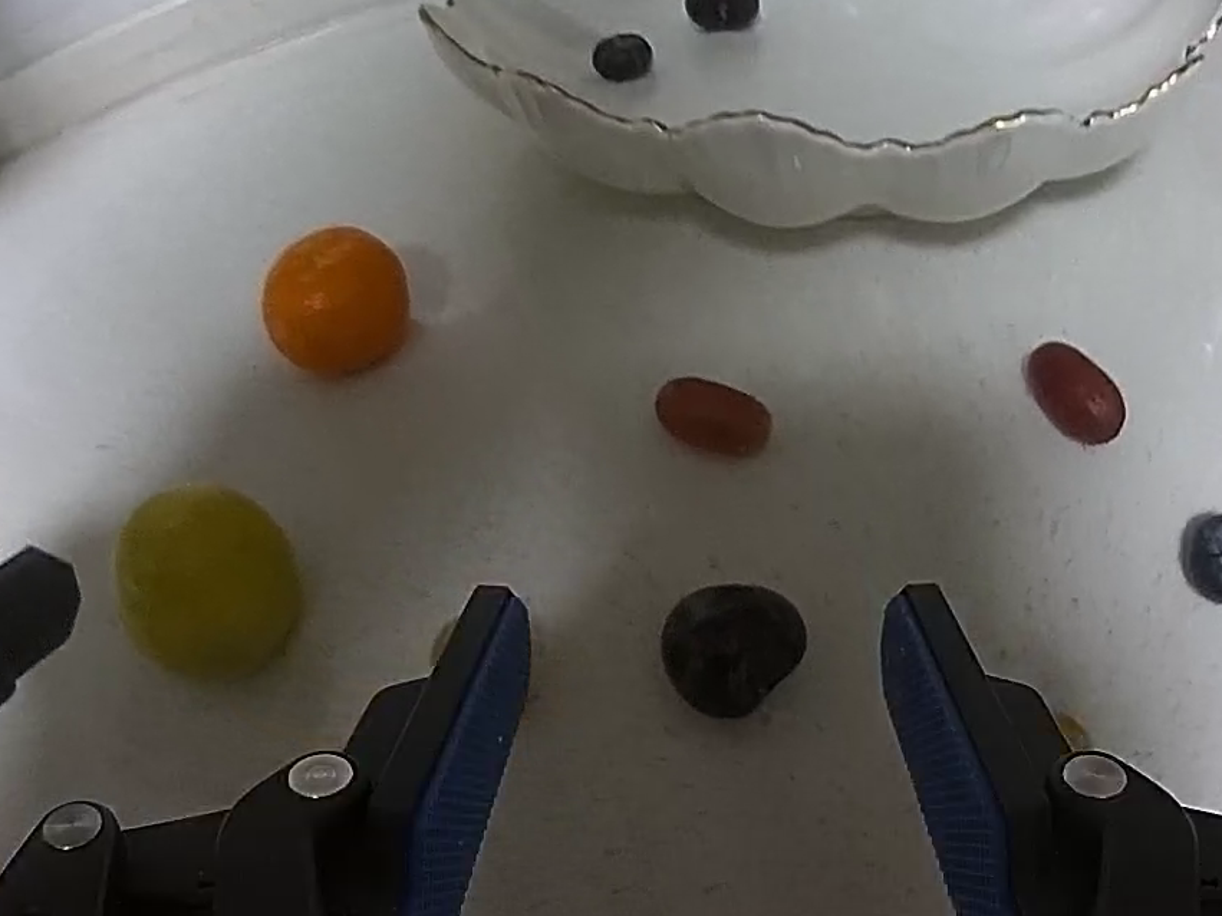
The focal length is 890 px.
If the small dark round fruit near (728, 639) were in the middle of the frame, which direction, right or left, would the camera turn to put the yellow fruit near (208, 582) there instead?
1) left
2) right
1

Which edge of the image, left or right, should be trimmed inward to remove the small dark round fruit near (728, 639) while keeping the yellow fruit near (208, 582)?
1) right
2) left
1

